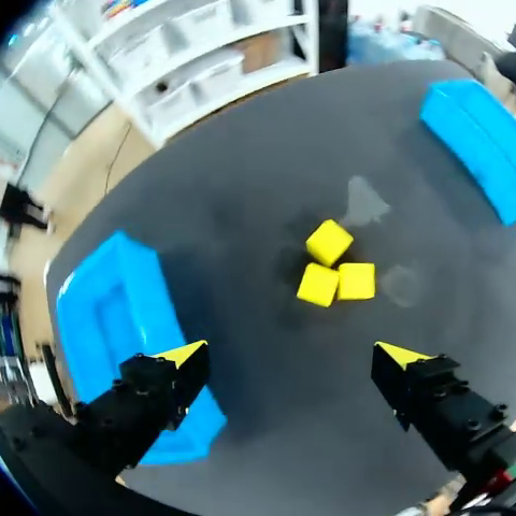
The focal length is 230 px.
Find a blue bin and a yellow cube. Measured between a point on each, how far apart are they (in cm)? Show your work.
Blue bin: pixel (115, 311), depth ≈ 23.5 cm
Yellow cube: pixel (328, 242), depth ≈ 20.4 cm
Offset across the image ≈ 28.4 cm
Depth offset = 23.5 − 20.4 = 3.1 cm
Distance = √(offset across the image² + depth offset²) = √(28.4² + 3.1²) = 28.6 cm
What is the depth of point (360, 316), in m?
0.214
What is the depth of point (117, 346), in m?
0.224
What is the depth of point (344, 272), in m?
0.198
